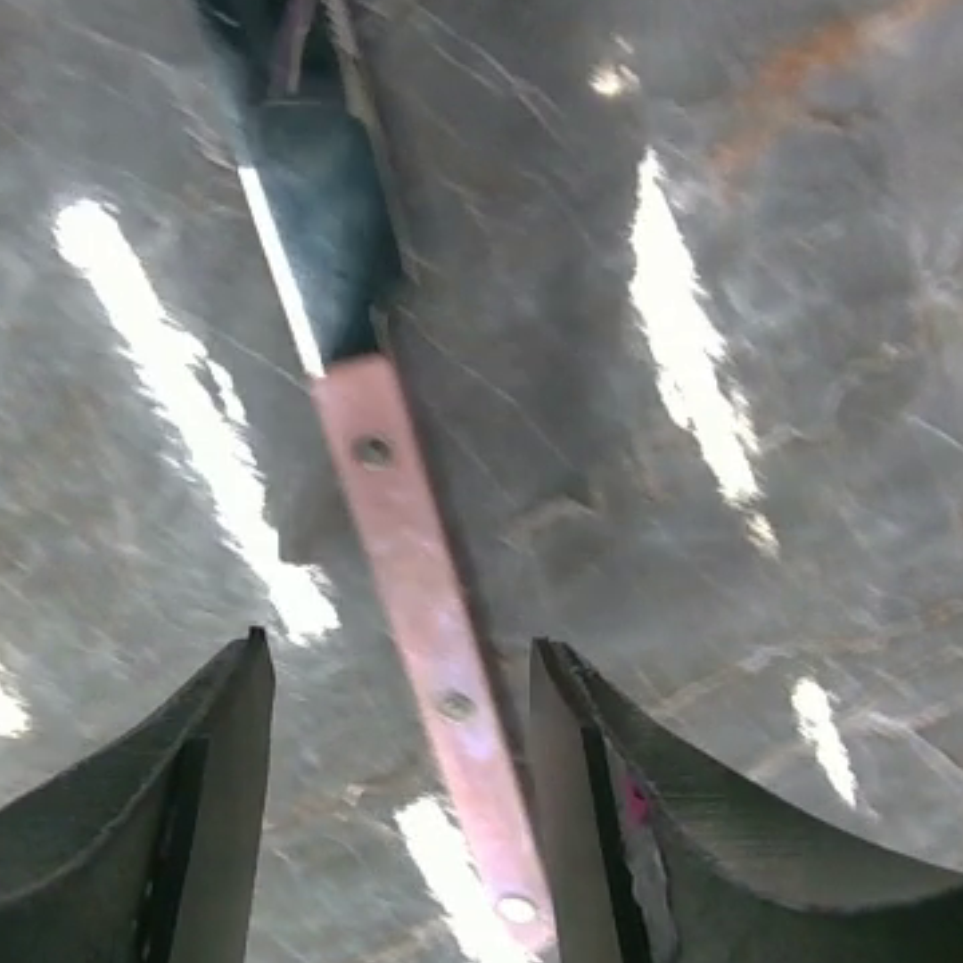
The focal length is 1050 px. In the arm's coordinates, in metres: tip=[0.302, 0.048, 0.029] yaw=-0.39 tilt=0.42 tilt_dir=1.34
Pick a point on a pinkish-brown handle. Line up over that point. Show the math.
Pinkish-brown handle: pixel (418, 595)
Spot straight below the gripper: (408, 597)
Gap right in the image ≈ 0.002 m
Gap up in the image ≈ 0.001 m
Image right, in the arm's axes = (cos(yaw), sin(yaw)) = (cos(-0.39), sin(-0.39)) = (0.925, -0.380)
Image up, in the arm's axes = (-sin(yaw), cos(yaw)) = (0.380, 0.925)
Move = gap right * image right + gap up * image up = 0.002 * (0.925, -0.380) + 0.001 * (0.380, 0.925) = (0.002, 0.000) m
Goal = tip + move = (0.302, 0.048) + (0.002, 0.000) = (0.304, 0.048) m
Distance to move = sqrt(0.002^2 + 0.000^2) = 0.002 m
Lined up before the move (within 0.02 m)? 0.002 < 0.02, so yes
